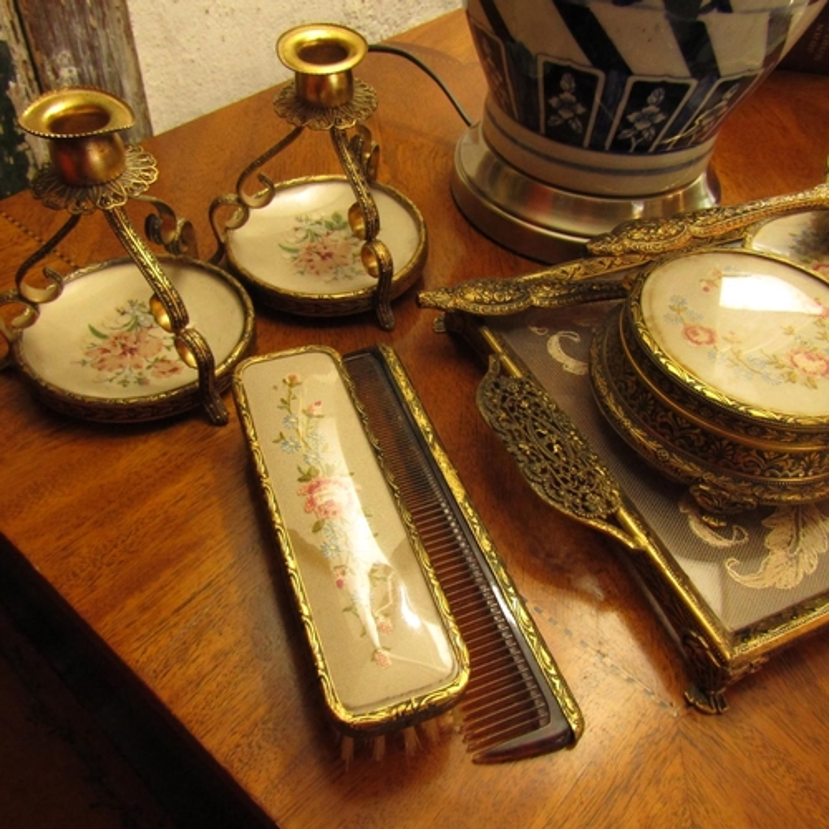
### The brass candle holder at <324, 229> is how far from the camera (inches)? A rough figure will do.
Approximately 24 inches.

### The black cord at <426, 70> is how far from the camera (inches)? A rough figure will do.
Approximately 29 inches.

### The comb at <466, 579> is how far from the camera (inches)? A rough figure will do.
Approximately 18 inches.

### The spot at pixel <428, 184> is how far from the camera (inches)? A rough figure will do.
Approximately 26 inches.

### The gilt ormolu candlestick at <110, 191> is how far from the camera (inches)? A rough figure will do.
Approximately 18 inches.

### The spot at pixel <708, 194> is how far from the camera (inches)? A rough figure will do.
Approximately 25 inches.

